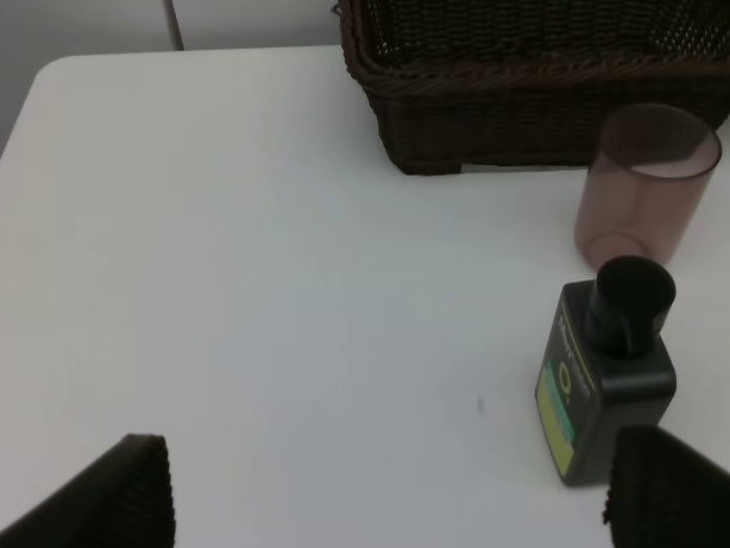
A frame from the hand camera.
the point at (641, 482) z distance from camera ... 104 millimetres.
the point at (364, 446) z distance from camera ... 404 millimetres.
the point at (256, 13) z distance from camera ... 678 millimetres.
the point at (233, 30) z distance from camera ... 690 millimetres.
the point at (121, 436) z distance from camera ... 411 millimetres.
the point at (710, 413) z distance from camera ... 415 millimetres.
